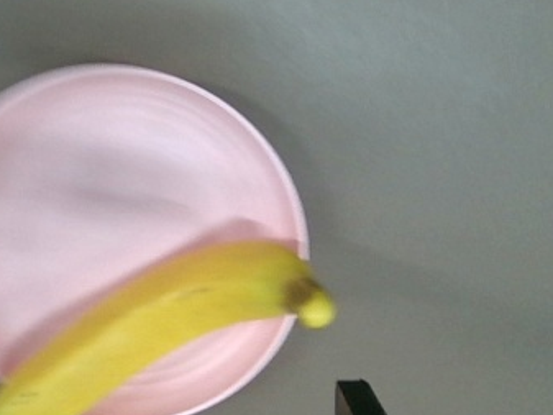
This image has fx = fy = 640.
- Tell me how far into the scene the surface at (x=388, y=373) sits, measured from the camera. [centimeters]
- It's about 37.7cm away.
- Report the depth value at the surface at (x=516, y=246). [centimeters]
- 36.3cm.
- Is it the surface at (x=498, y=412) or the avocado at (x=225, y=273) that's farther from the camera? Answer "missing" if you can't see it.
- missing
